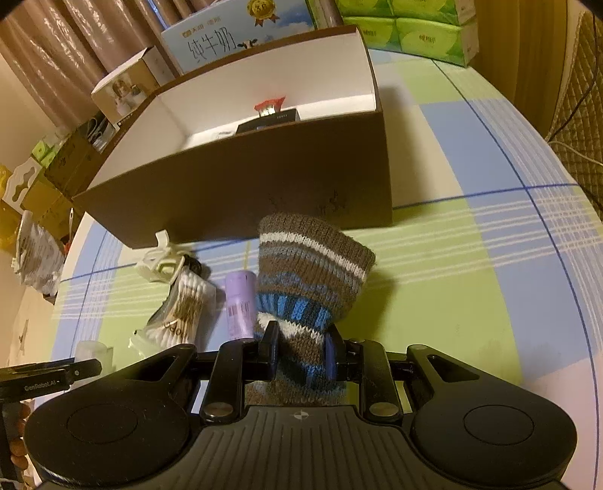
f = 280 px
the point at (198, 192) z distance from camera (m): 0.226
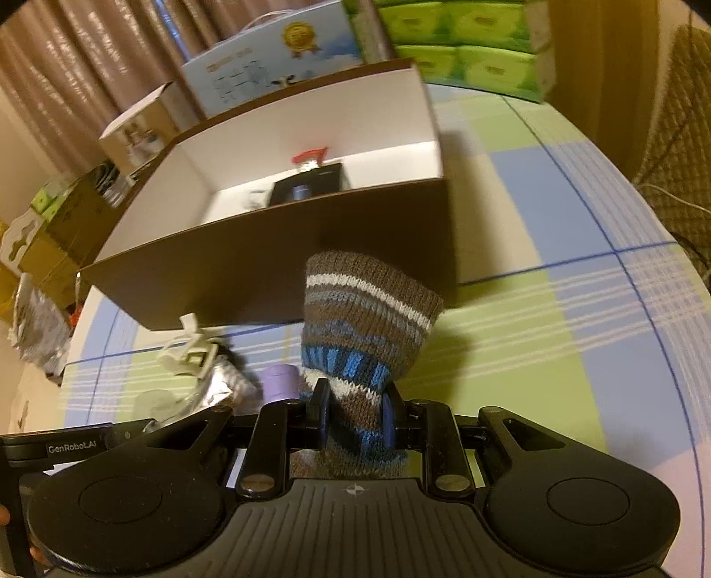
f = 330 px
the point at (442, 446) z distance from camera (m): 0.071
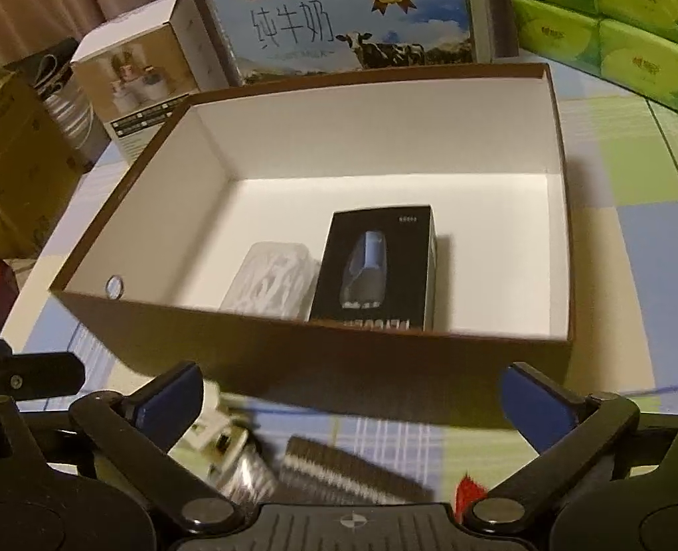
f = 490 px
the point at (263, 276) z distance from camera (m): 0.401
